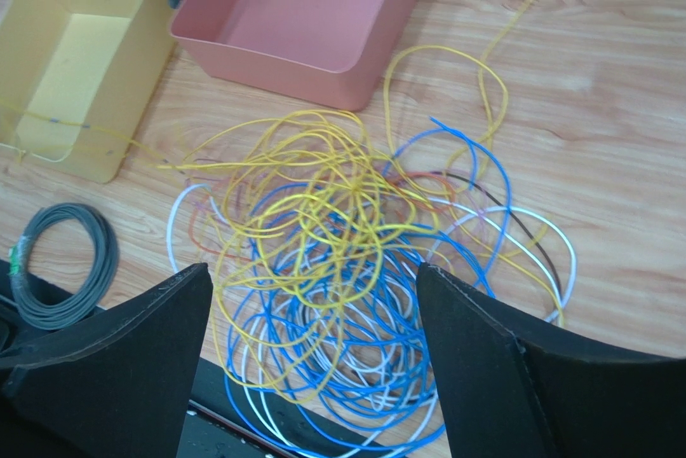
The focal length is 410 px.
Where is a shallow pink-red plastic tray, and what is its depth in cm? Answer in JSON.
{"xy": [313, 88], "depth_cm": 33.3}
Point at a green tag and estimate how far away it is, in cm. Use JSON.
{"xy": [14, 259], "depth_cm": 40.4}
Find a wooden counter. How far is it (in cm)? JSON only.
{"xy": [628, 143], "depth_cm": 28.4}
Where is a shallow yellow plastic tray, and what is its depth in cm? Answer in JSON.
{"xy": [133, 119], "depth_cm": 40.6}
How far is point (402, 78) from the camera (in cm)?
34.7
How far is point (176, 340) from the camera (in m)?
0.113
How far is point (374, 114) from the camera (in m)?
0.346
